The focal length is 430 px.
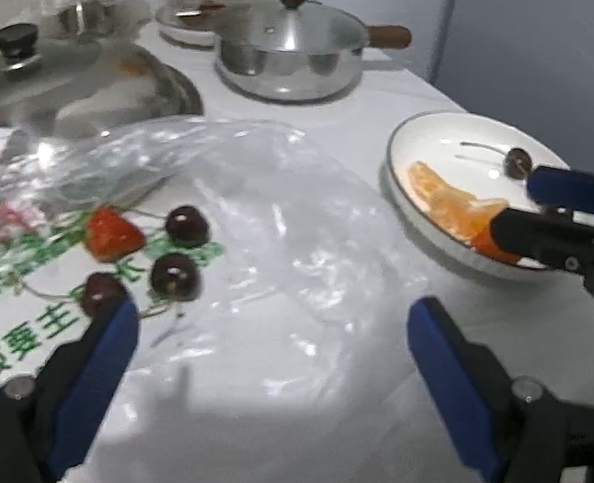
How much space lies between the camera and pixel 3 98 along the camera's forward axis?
10.38 inches

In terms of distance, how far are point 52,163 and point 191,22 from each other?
0.336 m

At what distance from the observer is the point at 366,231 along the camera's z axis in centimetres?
23.5

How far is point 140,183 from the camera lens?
252 millimetres

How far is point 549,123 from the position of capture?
492 mm

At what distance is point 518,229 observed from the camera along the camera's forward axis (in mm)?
150

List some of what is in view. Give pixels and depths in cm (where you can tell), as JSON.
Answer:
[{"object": "strawberry", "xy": [113, 234], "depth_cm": 23.9}, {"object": "clear plastic bag", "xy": [259, 272]}]

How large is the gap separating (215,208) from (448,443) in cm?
20.5

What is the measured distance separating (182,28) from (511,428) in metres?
0.529

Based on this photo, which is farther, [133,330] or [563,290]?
[563,290]

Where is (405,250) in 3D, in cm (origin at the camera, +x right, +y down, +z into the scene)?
(6.1, 0.6, 23.4)

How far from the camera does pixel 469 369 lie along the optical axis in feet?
0.280

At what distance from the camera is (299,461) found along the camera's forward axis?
18.3 centimetres

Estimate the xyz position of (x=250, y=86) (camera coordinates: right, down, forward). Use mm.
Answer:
(-44, -149, 390)

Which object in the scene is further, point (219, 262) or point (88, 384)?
point (219, 262)

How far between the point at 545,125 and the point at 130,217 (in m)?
0.530

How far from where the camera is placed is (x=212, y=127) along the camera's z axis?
25.5cm
